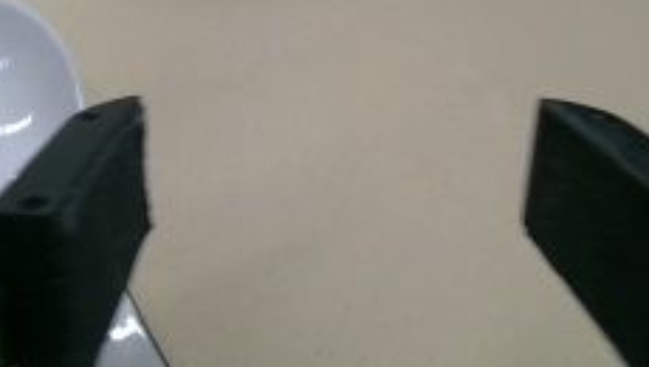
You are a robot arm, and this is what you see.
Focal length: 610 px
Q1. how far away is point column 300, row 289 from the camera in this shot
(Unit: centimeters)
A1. Close to 15.9 cm.

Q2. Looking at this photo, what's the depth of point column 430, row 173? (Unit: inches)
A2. 7.7 in, roughly.

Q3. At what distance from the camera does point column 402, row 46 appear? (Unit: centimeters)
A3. About 22.6 cm.

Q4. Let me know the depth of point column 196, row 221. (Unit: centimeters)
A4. It's 15.8 cm away.

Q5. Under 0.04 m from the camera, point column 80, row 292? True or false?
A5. False.

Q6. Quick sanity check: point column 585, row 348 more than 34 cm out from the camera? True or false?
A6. False.

